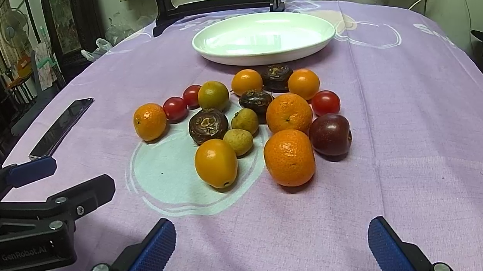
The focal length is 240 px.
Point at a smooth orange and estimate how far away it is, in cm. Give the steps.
Position in the image: (287, 151)
Edges: (282, 130), (296, 186)
Span in pixels = √((296 - 282)² + (186 - 130)²) = 58 px
True span ≈ 4.4 cm
Distance from the camera = focal length · true span / span in pixels = 240 · 4.4 / 58 = 18.2 cm
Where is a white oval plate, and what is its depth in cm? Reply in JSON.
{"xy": [257, 38], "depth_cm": 42.1}
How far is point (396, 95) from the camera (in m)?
0.268
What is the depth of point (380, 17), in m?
0.474
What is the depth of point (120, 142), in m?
0.255
